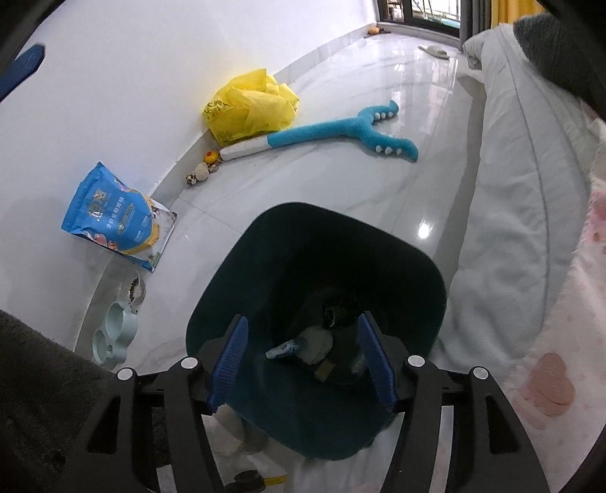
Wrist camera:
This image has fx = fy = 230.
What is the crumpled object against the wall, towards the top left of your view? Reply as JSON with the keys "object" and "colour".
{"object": "plastic bag", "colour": "yellow"}
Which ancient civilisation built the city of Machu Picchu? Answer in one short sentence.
The Inca built Machu Picchu.
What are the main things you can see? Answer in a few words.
Dark bin, blue packet, yellow plastic bag, blue toy, bedding, tiled floor
I need to know: is the dark teal trash bin at 428,273 over 110 mm from the camera? Return a boolean.
True
Compute the norm of the vector from the dark teal trash bin at 428,273 to the yellow bag at 249,106. Tell me briefly.
About 700 mm apart.
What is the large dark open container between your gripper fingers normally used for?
It is normally used for holding rubbish.
